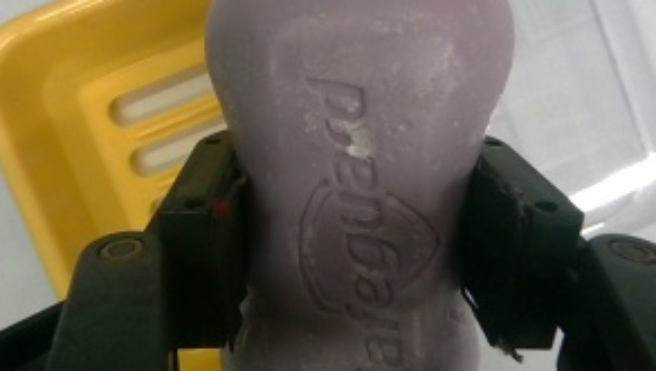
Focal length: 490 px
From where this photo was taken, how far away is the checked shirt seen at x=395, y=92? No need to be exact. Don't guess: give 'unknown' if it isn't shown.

unknown

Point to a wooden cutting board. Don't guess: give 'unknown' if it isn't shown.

unknown

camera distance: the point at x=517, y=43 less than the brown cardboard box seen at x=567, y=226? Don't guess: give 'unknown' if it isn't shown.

unknown

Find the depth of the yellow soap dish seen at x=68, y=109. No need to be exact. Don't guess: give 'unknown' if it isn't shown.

Somewhere near 14 cm.

